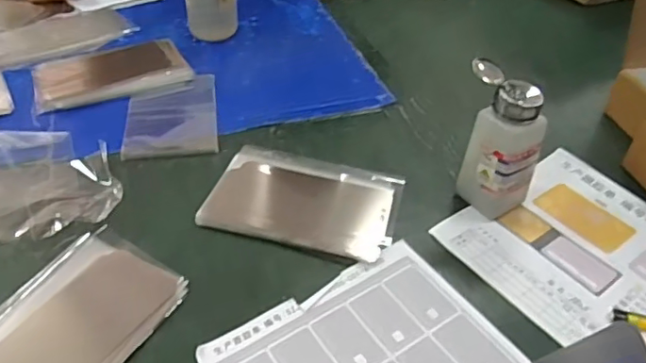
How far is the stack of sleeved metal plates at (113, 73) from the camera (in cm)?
71.2
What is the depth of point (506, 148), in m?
0.49
